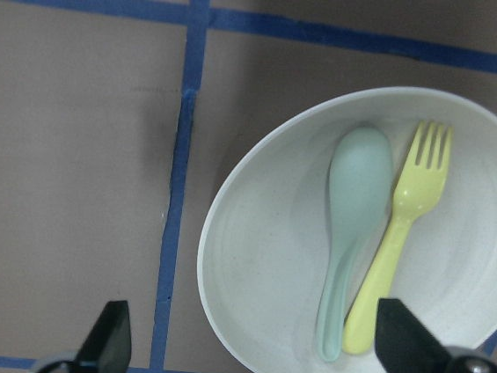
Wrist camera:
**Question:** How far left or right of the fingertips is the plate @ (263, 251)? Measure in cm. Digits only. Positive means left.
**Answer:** -1.2

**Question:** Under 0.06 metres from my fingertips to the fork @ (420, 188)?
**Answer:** No.

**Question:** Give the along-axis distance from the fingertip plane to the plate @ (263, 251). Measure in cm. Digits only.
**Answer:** 10.0

